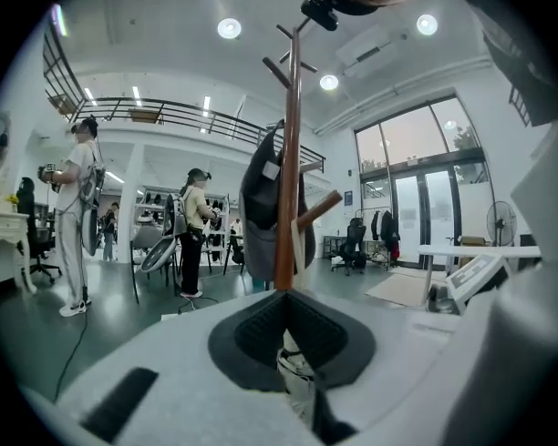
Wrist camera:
**Question:** Give the 3D distance separating the surface at (280, 231) and the surface at (203, 296).
**Answer:** 164 cm

**Question:** hey which is further back, the surface at (263, 120) or the surface at (228, 157)
**Answer:** the surface at (263, 120)

**Question:** Figure out whether the surface at (280, 231) or the surface at (329, 175) is nearer the camera.
**Answer:** the surface at (280, 231)

